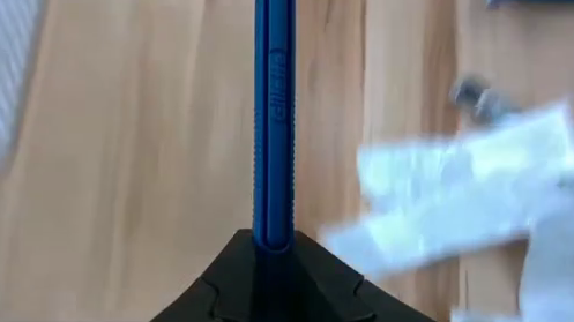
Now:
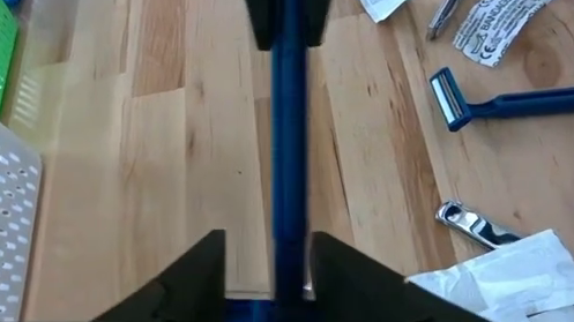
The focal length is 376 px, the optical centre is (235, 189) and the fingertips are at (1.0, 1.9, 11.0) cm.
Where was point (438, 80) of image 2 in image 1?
out of view
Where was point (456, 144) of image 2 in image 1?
[489, 26]
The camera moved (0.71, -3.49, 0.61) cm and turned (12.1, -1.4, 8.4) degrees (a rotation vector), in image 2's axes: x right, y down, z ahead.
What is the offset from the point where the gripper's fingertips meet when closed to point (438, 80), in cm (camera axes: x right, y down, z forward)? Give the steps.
In image 1: out of view, so can't triangulate
Estimated depth ≈ 19.4 cm
Right of the camera = (x - centre x) × depth / focal length = (438 - 235) × 19.4 / 376 = 10.5 cm
Down from the camera = (y - centre y) × depth / focal length = (80 - 189) × 19.4 / 376 = -5.6 cm
From the fingertips = (right, down, depth) - fingertips = (10.5, -5.6, 19.4) - (1.0, 1.9, 11.0) = (9.5, -7.5, 8.4) cm
Between the fingers? no
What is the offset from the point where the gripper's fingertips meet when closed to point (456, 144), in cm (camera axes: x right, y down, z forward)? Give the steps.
In image 1: (489, 26)
Lens distortion: small
Corrected for the turn = (489, 26) rotated by (-12.1, 1.4, -8.4) degrees = (463, 79)
Parallax in y = 79 - 144 = -65 px
Pixels from centre = 79 - 189 = -110 px
Depth = (focal length × move down - pixels from centre × move ahead) / parallax = (376 × (-3.49) - (-110) × 0.61) / (-65) = (-1312.24 - (-67.1)) / (-65) = -1245.14 / (-65) = 19.2 cm
Right of the camera ≈ 11.5 cm
Down from the camera ≈ -2.3 cm
From the fingertips = (right, down, depth) - fingertips = (11.5, -2.3, 19.2) - (1.0, 1.9, 11.0) = (10.5, -4.2, 8.2) cm
Between the fingers? no
